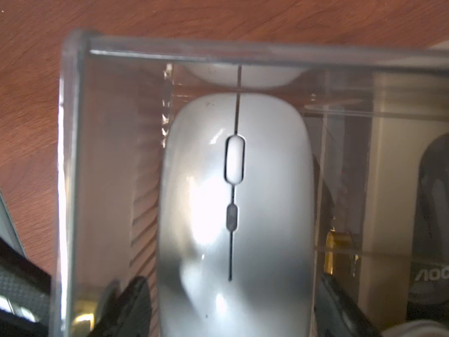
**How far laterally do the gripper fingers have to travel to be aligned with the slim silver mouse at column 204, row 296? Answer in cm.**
left by 1.1

